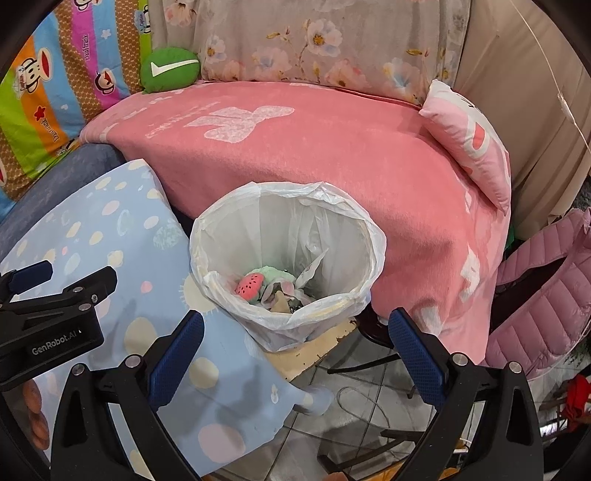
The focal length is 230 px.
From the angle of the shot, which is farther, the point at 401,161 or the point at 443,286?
the point at 401,161

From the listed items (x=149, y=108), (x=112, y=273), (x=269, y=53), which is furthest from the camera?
(x=269, y=53)

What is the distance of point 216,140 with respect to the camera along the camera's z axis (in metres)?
0.429

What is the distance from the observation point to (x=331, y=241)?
15.56 inches

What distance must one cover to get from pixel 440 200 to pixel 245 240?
371mm

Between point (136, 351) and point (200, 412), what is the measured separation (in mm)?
105

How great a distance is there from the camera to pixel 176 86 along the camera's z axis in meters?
0.876

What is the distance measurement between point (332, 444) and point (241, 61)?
1.755 m

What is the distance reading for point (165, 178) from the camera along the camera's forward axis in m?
0.522

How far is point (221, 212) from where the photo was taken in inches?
13.16

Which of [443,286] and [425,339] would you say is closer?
[425,339]

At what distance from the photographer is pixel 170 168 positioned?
1.604ft

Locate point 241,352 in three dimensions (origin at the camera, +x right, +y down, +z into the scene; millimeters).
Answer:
(-59, 110, 221)

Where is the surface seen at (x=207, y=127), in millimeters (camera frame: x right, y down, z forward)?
(-218, -292, 468)

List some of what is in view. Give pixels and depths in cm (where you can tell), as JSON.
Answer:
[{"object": "pink padded jacket", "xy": [547, 307]}, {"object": "pink pillow", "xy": [469, 148], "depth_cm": 42.3}, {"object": "pink watermelon-patterned wrapper", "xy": [250, 284], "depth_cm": 40.1}, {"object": "blue dotted tablecloth", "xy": [110, 229], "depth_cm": 31.1}, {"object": "white plastic bag", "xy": [373, 237], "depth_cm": 30.0}, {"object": "green cushion", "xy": [169, 69]}]

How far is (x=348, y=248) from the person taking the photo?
364mm

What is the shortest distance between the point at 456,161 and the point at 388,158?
295 mm

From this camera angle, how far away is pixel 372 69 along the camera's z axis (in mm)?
648
